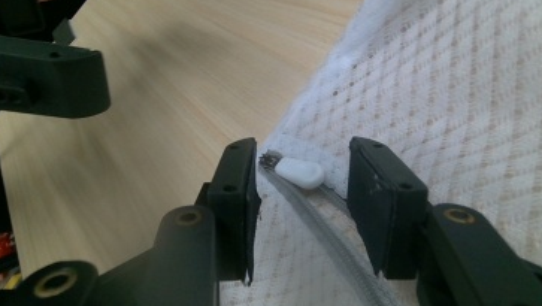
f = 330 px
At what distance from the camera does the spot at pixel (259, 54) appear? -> I'd estimate 166 mm.
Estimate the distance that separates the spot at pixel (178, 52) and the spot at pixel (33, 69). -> I get 119 mm.
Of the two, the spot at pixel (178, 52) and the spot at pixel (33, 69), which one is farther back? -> The spot at pixel (178, 52) is the more distant one.
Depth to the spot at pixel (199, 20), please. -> Around 205 mm.
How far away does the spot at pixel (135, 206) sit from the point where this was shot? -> Around 173 mm.
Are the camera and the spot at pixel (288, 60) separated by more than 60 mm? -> Yes.
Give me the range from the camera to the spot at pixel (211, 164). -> Depth: 156 mm.
